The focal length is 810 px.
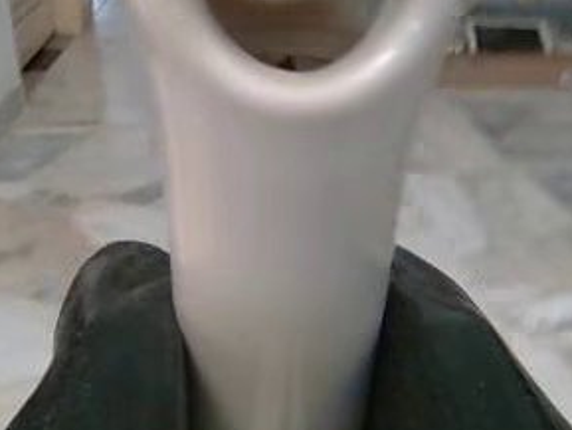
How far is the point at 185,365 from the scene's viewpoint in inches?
3.13

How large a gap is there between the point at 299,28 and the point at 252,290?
0.022 m

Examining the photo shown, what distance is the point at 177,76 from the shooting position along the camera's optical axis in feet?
0.198

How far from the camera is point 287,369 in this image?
0.075 metres

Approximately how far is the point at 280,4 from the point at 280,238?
0.063ft

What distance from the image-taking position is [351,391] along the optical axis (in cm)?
8.0

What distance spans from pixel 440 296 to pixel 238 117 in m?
0.033

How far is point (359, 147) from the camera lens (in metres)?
0.063

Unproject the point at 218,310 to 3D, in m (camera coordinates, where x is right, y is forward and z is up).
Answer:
(-0.006, 0.072, -0.008)

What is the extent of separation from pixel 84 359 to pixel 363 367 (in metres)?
0.027

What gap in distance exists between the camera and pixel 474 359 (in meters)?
0.074

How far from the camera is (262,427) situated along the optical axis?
7.9 cm

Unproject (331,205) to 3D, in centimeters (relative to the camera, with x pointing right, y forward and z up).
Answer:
(0.4, 6.5, 0.1)

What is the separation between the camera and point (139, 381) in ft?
0.225

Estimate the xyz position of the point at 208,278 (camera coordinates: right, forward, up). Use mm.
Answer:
(-7, 71, -6)

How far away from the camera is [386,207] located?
69mm

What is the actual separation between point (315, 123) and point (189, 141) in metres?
0.010

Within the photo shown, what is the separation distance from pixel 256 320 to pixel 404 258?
0.94 inches
